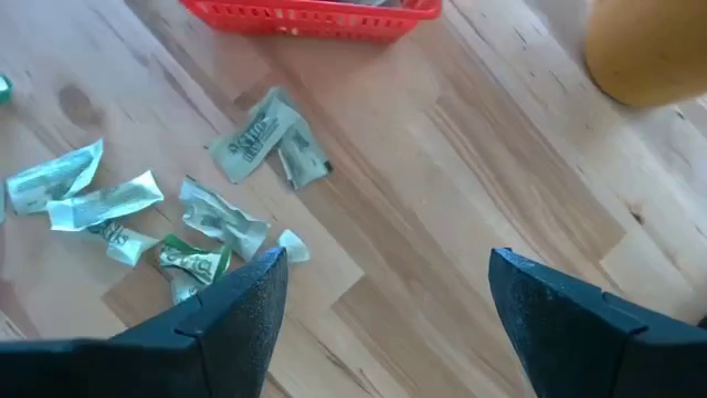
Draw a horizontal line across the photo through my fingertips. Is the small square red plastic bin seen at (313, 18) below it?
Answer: No.
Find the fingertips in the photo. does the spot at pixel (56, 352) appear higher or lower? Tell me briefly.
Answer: In the photo, the spot at pixel (56, 352) appears lower than the fingertips.
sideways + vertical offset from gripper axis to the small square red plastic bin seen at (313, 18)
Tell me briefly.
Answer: About 38 mm to the left and 81 mm up.
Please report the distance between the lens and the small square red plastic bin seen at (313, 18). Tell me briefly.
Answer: Depth: 206 mm.
